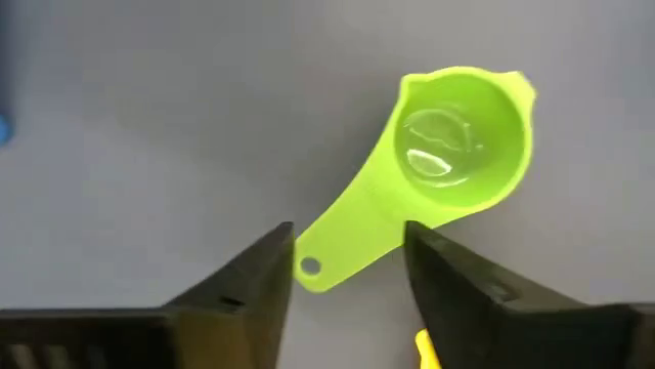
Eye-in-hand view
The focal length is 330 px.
### What's the depth to the green measuring cup at (435,182)? Answer in m. Answer in JSON.
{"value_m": 0.177}

### Does the spot at (434,126) lie beyond 0.07 m of the camera? Answer in JSON.
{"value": true}

### Distance of the spot at (61,107) from the lens? Answer in m. Answer in JSON.
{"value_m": 0.195}

### Estimate the distance between the camera and the spot at (29,151). Answer in m. Answer in JSON.
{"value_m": 0.196}

### The green measuring cup at (435,182) to the spot at (434,126), how far? Answer in m. Answer in JSON.
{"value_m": 0.029}

### Distance from camera to the spot at (272,145): does it exceed 0.14 m? Answer in JSON.
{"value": true}

### What depth would a depth sensor at the camera report for the spot at (209,64)? Answer in m. Answer in JSON.
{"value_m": 0.197}

